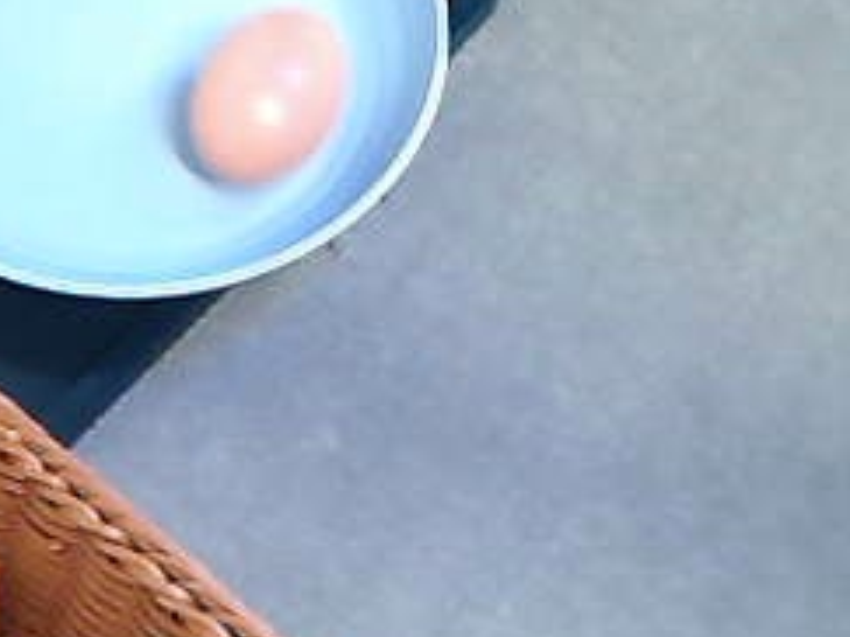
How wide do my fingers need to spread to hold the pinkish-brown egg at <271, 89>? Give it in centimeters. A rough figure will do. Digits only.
5
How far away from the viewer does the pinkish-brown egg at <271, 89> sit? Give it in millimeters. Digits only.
482
